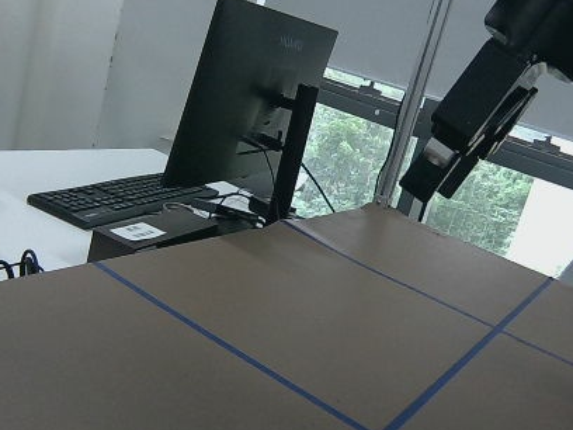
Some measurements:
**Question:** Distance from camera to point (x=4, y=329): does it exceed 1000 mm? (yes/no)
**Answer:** No.

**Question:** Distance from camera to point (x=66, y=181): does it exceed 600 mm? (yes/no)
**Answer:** Yes.

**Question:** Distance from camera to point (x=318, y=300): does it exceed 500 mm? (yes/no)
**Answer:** Yes.

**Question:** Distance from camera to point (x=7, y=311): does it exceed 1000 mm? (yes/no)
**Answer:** No.

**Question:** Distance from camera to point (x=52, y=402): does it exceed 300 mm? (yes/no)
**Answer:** Yes.

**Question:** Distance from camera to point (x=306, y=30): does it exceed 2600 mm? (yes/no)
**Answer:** No.

